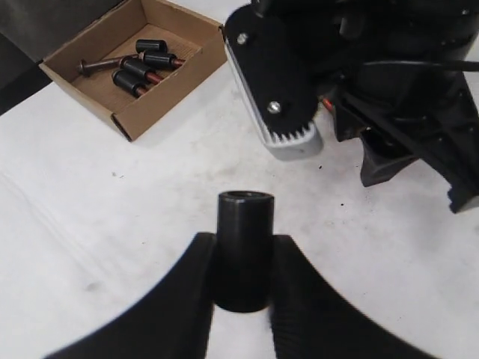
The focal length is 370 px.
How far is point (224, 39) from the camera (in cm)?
16.7
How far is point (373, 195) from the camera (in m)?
0.280
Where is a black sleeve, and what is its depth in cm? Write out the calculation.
Pixel: (246, 250)
Opposite edges: (238, 312), (248, 191)
Apparent span = √((248 - 238)² + (312 - 191)²) = 121 px
Physical span ≈ 3.6 cm
Distance from the camera = focal length × physical span / apparent span = 370 × 3.6 / 121 = 11.0 cm
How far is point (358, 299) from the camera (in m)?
0.240
